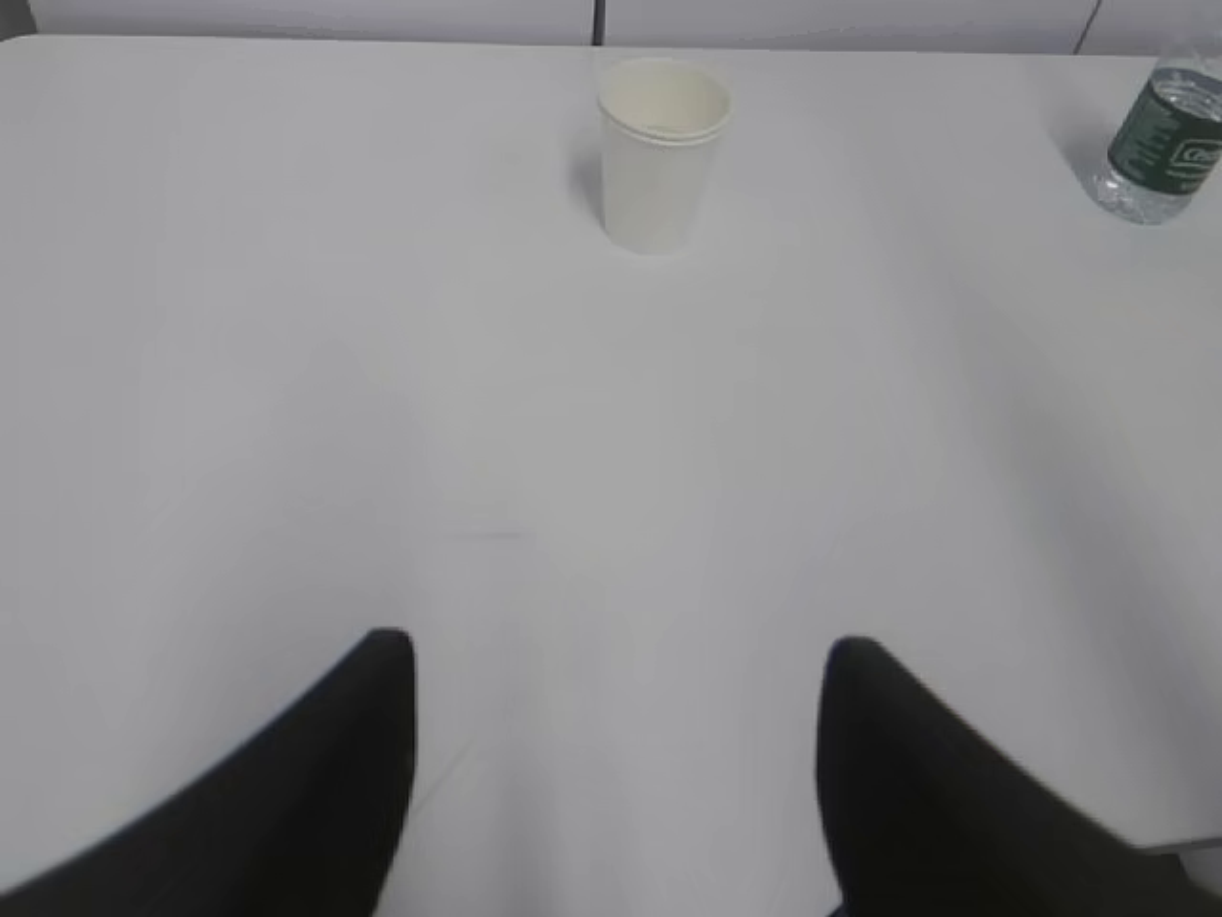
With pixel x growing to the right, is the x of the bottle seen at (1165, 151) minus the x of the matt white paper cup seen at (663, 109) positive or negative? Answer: positive
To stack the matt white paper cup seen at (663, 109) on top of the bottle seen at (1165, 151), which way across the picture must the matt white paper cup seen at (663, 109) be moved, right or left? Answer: right
